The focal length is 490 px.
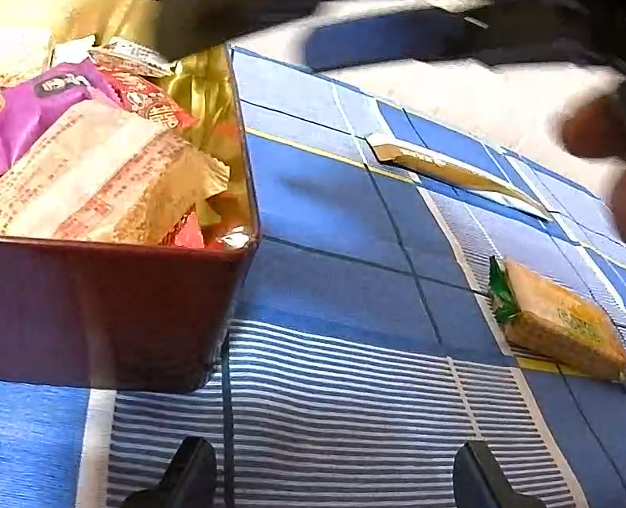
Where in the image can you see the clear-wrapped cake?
(106, 182)

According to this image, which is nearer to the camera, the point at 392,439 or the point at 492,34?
the point at 492,34

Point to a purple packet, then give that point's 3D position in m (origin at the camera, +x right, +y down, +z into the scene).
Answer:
(44, 106), at (-0.107, -0.062, 0.169)

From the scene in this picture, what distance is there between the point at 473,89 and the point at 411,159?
10.13 inches

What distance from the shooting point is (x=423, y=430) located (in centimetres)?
15.9

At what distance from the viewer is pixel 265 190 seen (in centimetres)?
24.1

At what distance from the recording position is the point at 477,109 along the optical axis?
548 mm

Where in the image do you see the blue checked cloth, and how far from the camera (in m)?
[353,416], 0.153 m

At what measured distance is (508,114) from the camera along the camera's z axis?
1.829 feet

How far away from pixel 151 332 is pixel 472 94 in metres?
0.519

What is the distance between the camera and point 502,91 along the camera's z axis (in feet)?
1.755

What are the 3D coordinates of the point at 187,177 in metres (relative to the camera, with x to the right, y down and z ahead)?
(-0.041, -0.026, 0.156)

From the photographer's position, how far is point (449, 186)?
0.358 m

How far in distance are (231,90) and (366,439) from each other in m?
0.140

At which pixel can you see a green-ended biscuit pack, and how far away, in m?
(564,329), 0.223 m

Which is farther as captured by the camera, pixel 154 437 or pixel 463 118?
pixel 463 118

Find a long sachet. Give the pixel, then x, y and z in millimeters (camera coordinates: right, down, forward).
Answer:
(449,166), at (101, -67, 352)

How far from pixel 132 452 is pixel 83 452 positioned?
1.3 cm

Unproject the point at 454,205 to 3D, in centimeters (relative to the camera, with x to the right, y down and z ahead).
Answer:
(9.7, -3.4, 32.7)

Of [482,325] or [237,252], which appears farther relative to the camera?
[482,325]

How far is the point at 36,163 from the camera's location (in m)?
0.142

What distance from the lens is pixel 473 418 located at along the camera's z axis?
172 millimetres
